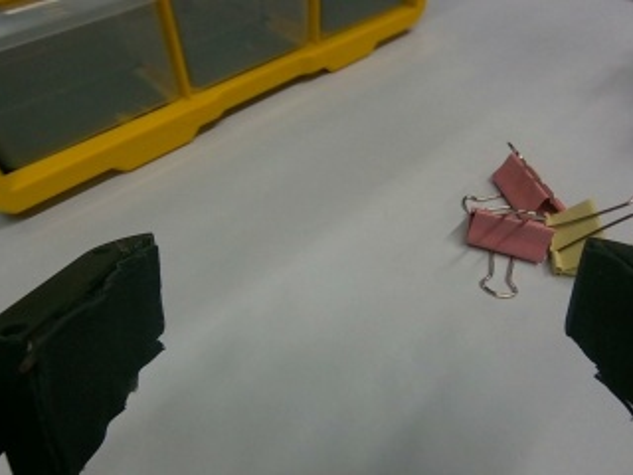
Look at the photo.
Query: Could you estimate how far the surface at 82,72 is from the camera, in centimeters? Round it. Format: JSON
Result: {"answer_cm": 24}
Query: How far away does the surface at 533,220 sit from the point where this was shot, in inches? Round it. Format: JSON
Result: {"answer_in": 9}
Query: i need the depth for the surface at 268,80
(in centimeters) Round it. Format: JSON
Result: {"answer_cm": 33}
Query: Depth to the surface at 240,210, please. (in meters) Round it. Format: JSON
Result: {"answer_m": 0.26}
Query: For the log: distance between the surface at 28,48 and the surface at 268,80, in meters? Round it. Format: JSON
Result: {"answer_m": 0.16}
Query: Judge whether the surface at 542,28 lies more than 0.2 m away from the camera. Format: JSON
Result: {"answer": true}
